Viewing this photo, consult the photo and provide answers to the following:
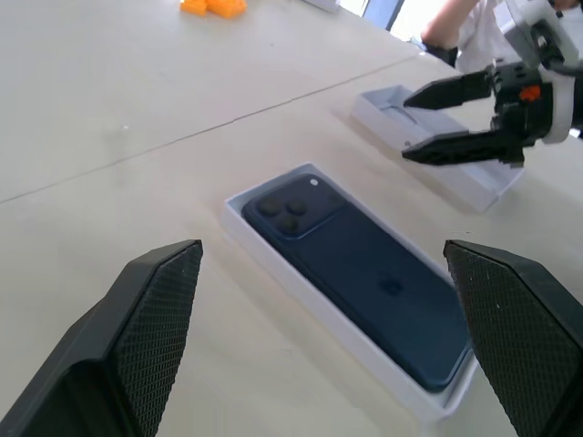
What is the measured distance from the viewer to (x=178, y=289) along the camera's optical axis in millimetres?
85

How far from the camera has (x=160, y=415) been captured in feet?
0.237

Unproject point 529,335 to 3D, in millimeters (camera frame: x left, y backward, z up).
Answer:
(-45, -68, -22)

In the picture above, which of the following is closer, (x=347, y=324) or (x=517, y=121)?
(x=347, y=324)

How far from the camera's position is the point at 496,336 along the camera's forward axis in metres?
0.078

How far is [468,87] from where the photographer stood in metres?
0.326

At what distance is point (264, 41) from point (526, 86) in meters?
0.326

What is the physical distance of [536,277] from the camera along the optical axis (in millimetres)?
72

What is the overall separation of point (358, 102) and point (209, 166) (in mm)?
198

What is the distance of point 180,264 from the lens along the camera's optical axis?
8.7 cm

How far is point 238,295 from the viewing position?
0.210 metres

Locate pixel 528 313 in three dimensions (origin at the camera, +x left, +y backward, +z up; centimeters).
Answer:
(-4.6, -6.8, -1.8)

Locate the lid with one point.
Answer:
(380, 105)

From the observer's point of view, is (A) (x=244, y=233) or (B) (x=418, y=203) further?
(B) (x=418, y=203)

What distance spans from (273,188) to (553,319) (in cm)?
20.2

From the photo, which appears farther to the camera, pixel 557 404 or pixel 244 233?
pixel 244 233

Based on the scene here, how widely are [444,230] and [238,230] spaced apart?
0.608ft

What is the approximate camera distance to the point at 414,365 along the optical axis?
188 millimetres
